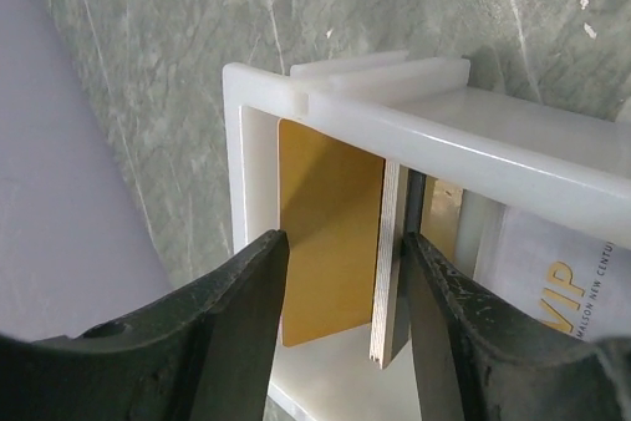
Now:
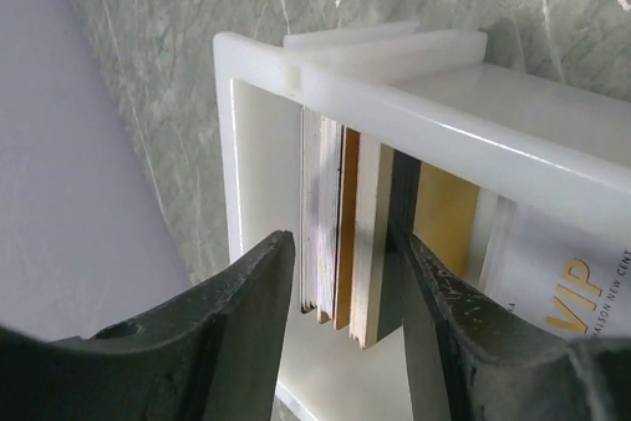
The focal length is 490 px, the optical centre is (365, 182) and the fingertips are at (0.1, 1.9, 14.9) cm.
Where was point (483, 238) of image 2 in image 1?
[472, 247]
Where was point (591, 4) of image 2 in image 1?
[562, 33]
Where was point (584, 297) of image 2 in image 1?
[568, 298]
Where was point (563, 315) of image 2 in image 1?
[550, 317]
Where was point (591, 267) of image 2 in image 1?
[574, 269]
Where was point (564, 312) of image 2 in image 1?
[551, 313]
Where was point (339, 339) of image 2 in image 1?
[338, 351]
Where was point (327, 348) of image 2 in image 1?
[330, 361]
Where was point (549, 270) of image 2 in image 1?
[536, 275]
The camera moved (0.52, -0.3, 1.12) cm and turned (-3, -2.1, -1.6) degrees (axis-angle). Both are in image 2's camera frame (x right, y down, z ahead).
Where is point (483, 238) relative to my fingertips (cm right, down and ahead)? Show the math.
Match in image 1: (472, 247)
Lens distortion: small, but the parallax is too slight for a reliable depth
Depth: about 16.5 cm
Right of the camera = (x - centre x) * depth / focal length = (483 - 365) * 16.5 / 490 = 4.0 cm
Down from the camera = (y - centre y) * depth / focal length = (238 - 182) * 16.5 / 490 = 1.9 cm
From the fingertips = (right, down, depth) - fingertips = (4.0, 1.9, 16.5) - (0.1, 1.9, 14.9) = (3.9, 0.0, 1.6) cm
Would closing now pinch that exact spot? maybe
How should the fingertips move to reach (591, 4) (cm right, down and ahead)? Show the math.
Match in image 1: (562, 33)
Lens distortion: small
Without the rotation = (562, 33) rotated by (3, 2.1, 1.6) degrees = (591, 8)
Disparity in y = 8 - 4 = 4 px, too small to triangulate
Depth: about 13.5 cm
Right of the camera = (x - centre x) * depth / focal length = (591 - 365) * 13.5 / 490 = 6.2 cm
Down from the camera = (y - centre y) * depth / focal length = (4 - 182) * 13.5 / 490 = -4.9 cm
From the fingertips = (right, down, depth) - fingertips = (6.2, -4.9, 13.5) - (0.1, 1.9, 14.9) = (6.1, -6.8, -1.4) cm
Would closing now pinch that exact spot? no
